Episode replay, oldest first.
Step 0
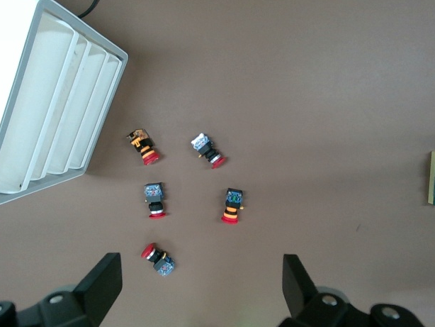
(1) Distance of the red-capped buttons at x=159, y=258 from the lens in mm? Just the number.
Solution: 647
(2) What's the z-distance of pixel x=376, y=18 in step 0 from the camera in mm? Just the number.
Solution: 571
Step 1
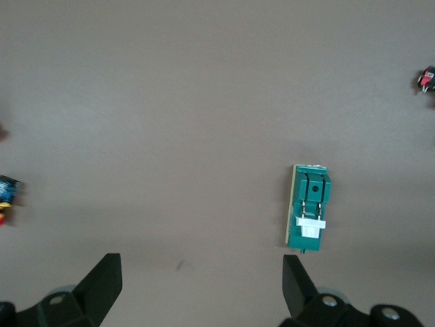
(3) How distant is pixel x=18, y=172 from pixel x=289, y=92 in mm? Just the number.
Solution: 444
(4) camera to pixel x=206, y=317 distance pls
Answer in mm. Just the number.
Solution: 424
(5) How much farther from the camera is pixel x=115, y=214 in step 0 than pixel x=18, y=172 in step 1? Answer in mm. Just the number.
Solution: 210
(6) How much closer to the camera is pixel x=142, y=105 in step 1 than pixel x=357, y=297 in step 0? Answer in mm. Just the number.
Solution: 242
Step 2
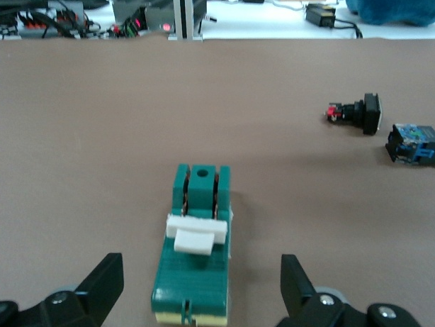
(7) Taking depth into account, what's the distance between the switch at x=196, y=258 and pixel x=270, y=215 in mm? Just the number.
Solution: 91
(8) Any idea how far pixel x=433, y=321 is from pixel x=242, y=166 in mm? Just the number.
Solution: 187
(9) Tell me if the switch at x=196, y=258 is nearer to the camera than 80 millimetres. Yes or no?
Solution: no
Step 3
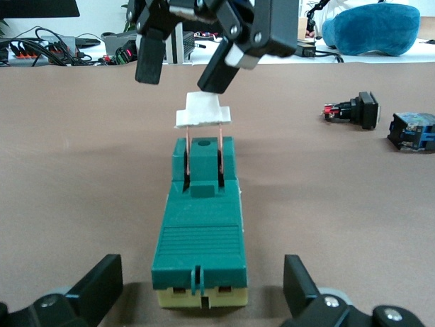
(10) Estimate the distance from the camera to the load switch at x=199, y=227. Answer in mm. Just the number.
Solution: 140
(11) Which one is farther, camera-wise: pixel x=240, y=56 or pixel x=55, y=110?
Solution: pixel x=55, y=110
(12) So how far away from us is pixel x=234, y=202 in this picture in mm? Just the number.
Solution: 157
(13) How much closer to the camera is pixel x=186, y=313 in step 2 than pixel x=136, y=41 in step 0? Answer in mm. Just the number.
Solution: 433
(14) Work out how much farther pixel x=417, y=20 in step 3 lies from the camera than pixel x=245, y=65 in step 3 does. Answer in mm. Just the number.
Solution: 622
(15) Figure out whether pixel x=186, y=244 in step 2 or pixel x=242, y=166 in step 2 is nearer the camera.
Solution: pixel x=186, y=244 in step 2
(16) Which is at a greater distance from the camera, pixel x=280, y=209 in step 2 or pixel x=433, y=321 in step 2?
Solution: pixel x=280, y=209 in step 2
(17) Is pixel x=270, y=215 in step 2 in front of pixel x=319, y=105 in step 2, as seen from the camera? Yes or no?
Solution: yes
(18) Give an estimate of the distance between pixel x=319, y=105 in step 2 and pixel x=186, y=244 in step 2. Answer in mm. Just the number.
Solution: 314
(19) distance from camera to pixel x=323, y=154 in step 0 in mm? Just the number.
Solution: 616
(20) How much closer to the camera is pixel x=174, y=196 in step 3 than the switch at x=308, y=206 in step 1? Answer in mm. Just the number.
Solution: 212
